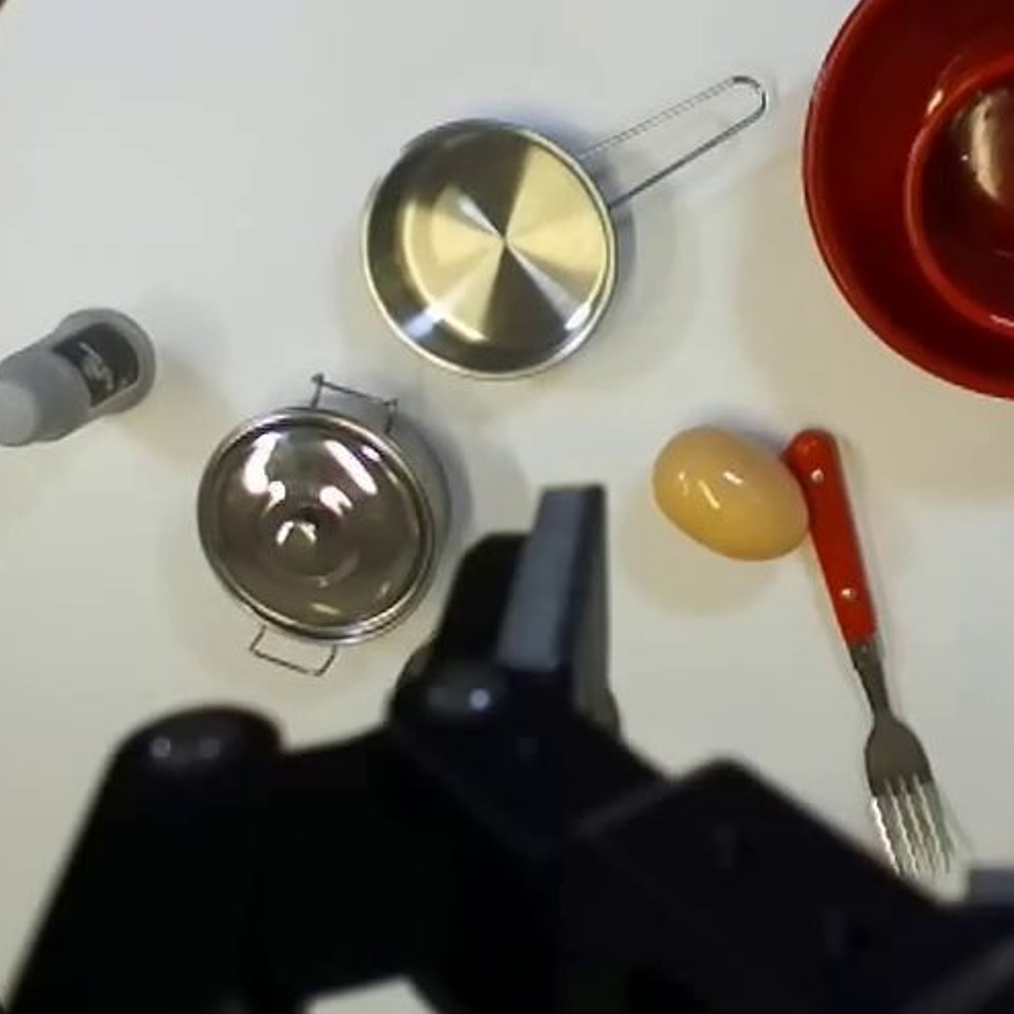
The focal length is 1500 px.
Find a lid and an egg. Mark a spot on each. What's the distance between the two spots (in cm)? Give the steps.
Lid: pixel (312, 502), depth ≈ 57.9 cm
Egg: pixel (732, 502), depth ≈ 55.0 cm
Gap in the image plane ≈ 16.2 cm
Depth gap = 57.9 − 55.0 = 2.9 cm
Distance = √(gap in the image plane² + depth gap²) = √(16.2² + 2.9²) = 16.5 cm
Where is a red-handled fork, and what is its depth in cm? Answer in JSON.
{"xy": [896, 758], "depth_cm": 60.8}
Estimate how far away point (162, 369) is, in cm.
62.0
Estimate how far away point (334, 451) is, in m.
0.57
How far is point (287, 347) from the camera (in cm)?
60.8
